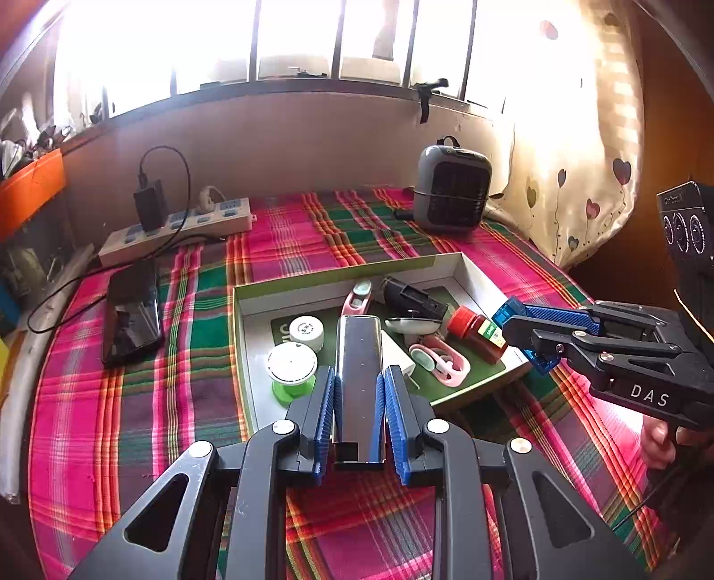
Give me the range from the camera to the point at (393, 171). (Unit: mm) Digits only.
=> 509
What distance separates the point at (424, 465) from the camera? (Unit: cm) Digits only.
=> 7
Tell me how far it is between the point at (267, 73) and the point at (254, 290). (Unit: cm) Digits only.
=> 39
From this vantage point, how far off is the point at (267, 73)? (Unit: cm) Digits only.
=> 33
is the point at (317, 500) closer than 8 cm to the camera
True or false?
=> False.
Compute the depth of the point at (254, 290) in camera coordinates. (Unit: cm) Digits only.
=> 23
